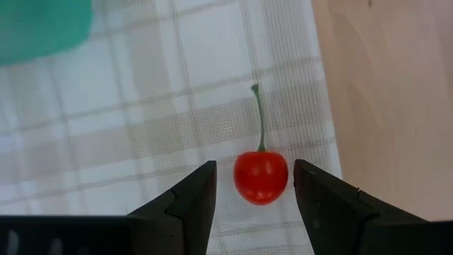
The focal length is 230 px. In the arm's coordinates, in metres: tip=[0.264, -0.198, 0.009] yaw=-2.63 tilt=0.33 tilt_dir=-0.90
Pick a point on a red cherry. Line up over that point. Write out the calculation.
Red cherry: at (261, 176)
Spot straight below the gripper: (249, 170)
Error right in the picture ≈ 0.005 m
Error up in the picture ≈ -0.002 m
Picture right, in the arm's axes = (cos(yaw), sin(yaw)) = (cos(-2.63), sin(-2.63)) = (-0.872, -0.490)
Picture up, in the arm's axes = (-sin(yaw), cos(yaw)) = (0.490, -0.872)
Move = error right × picture right + error up × picture up = 0.005 × (-0.872, -0.490) + (-0.002) × (0.490, -0.872) = (-0.005, -0.001) m
Target = tip + move = (0.264, -0.198) + (-0.005, -0.001) = (0.259, -0.199) m
Distance to move = √((-0.005)² + (-0.001)²) = 0.005 m
Lined up before the move (within 0.02 m)? 0.005 < 0.02, so yes
